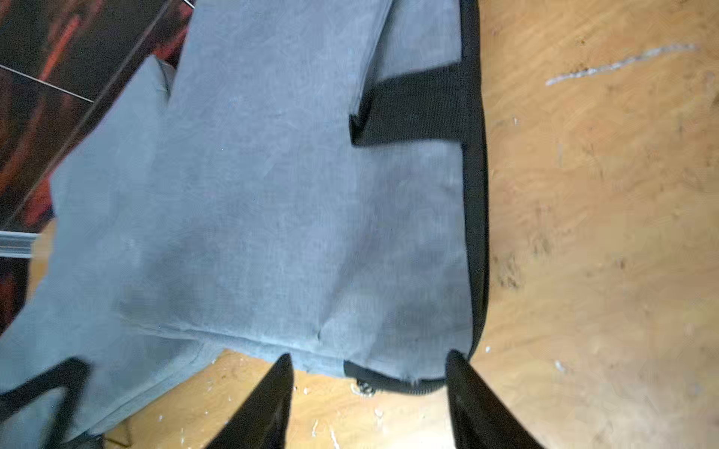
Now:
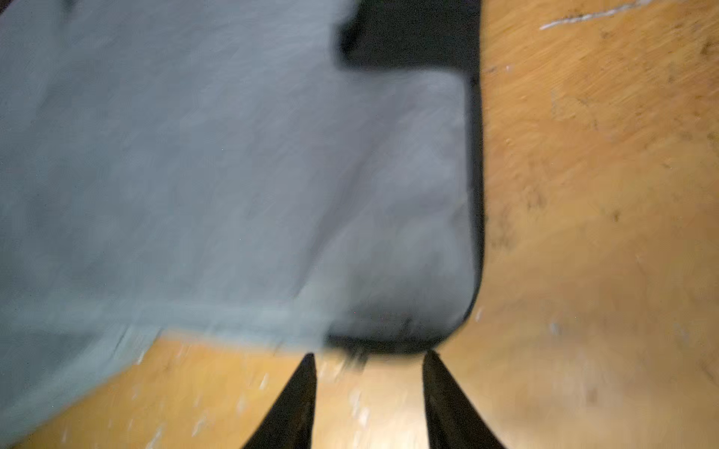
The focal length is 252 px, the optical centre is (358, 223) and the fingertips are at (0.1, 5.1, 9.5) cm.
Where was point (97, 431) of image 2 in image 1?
[183, 414]
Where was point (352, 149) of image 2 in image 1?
[364, 209]
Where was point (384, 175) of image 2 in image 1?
[386, 231]
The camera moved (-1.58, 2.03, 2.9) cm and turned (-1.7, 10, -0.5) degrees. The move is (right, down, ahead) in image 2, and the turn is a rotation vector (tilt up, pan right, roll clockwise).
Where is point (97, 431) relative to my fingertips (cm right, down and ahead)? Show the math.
Same point in image 1: (183, 414)
Lens distortion: small
Without the rotation = (183, 414) rotated by (1.7, -10, 0.5) degrees = (112, 429)
Disparity in x = 112 − 97 = 15 px
Pixels from centre = 112 − 358 = -246 px
Depth = (focal length × move right − pixels from centre × move ahead) ÷ disparity = (252 × (-1.58) − (-246) × 2.9) ÷ 15 = (-398.16 − (-713.4)) ÷ 15 = 315.24 ÷ 15 = 21.0 cm
Right of the camera ≈ -21.8 cm
Down from the camera ≈ 16.2 cm
Offset = (right, down, depth) − fingertips = (-21.8, 16.2, 21.0) − (0.1, 5.1, 9.5) = (-21.9, 11.1, 11.5) cm
Is that point where the fingertips would close? no
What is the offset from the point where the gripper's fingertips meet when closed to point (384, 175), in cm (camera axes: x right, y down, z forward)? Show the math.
Same point in image 1: (386, 231)
Lens distortion: small, but non-square pixels can throw off triangulation
Depth by eye ≈ 14.4 cm
Right of the camera = (x − centre x) × depth ÷ focal length = (384 − 358) × 14.4 ÷ 252 = 1.5 cm
Down from the camera = (y − centre y) × depth ÷ focal length = (175 − 223) × 14.4 ÷ 252 = -2.7 cm
Offset = (right, down, depth) − fingertips = (1.5, -2.7, 14.4) − (0.1, 5.1, 9.5) = (1.4, -7.8, 4.9) cm
Is that point where the fingertips would close? no
